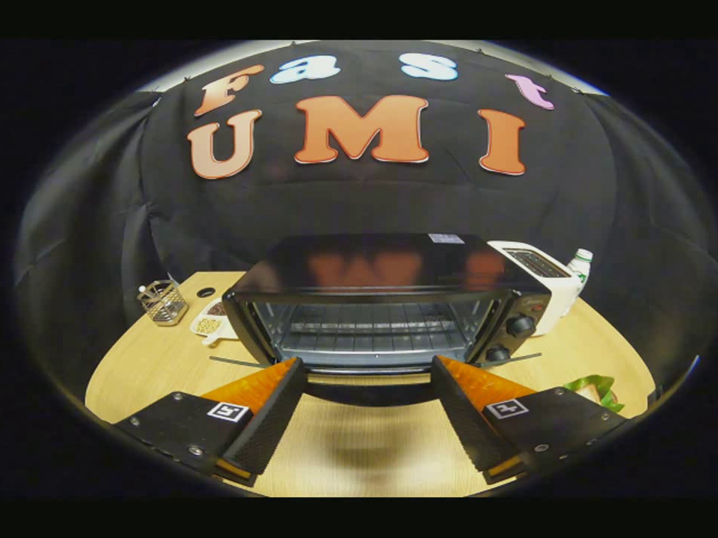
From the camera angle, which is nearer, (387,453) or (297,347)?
(387,453)

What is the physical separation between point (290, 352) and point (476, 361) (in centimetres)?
26.9

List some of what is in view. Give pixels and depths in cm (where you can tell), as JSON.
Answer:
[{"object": "wire basket", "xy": [161, 301]}, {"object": "black toaster oven", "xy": [377, 299], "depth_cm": 23.0}, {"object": "wire rack", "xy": [369, 329]}, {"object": "white slot toaster", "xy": [541, 273], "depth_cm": 34.8}, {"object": "food", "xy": [590, 388]}, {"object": "small bottle", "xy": [579, 265]}]

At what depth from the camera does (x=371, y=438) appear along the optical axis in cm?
23.6

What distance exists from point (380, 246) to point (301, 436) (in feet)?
1.075

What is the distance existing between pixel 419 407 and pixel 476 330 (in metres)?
0.146

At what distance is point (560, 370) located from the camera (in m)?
0.282

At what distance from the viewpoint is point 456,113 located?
50.8cm

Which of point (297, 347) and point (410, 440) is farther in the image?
point (297, 347)

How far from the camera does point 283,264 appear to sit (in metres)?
0.307

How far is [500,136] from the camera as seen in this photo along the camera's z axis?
522 mm

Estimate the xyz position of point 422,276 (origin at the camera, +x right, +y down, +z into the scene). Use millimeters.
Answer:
(69, 9, 259)

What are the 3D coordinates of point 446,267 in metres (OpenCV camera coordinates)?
(0.104, -0.002, 0.278)

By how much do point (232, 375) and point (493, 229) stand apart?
800 mm

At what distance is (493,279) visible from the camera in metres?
0.245

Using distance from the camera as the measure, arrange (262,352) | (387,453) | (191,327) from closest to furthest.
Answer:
(387,453) → (262,352) → (191,327)

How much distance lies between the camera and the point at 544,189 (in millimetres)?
580

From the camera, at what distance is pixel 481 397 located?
0.088m
